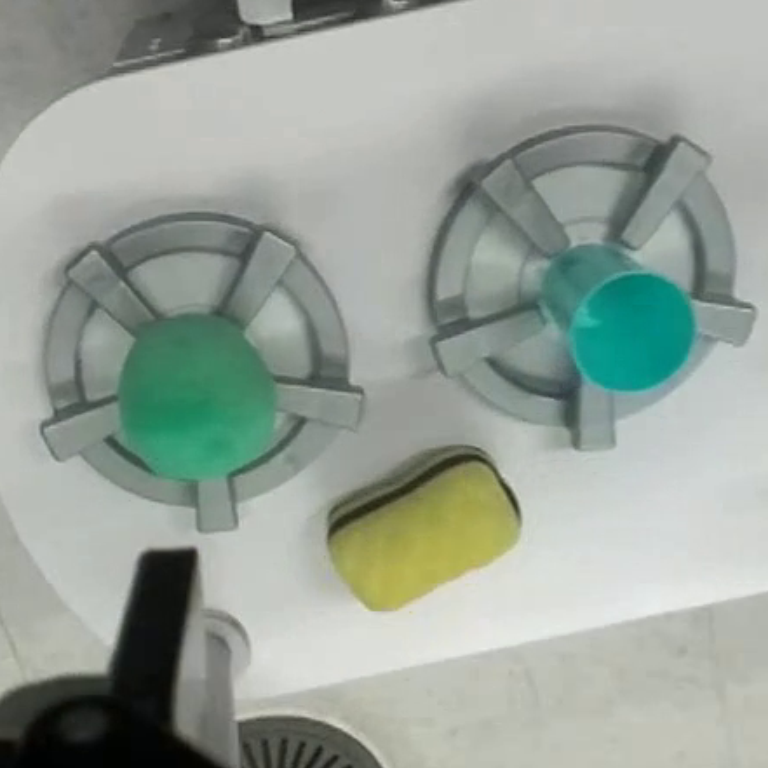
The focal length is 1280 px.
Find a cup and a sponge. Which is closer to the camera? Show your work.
Cup: at (620, 319), depth ≈ 47.3 cm
Sponge: at (424, 528), depth ≈ 56.1 cm
Depths: 47.3 < 56.1
Closer: cup
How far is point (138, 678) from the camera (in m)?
0.13
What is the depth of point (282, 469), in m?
0.56
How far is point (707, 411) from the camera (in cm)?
57.7
